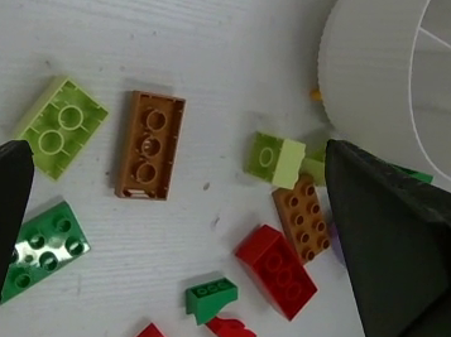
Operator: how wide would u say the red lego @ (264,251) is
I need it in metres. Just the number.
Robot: 0.032
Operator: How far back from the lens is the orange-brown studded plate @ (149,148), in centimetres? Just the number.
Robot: 30.1
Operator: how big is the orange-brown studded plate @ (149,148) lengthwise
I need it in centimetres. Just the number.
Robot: 6.3
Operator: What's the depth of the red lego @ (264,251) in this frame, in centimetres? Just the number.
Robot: 33.2
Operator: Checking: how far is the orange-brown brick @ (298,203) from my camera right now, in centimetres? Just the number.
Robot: 36.0
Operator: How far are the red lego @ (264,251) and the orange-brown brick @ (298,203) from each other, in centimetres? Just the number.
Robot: 4.8
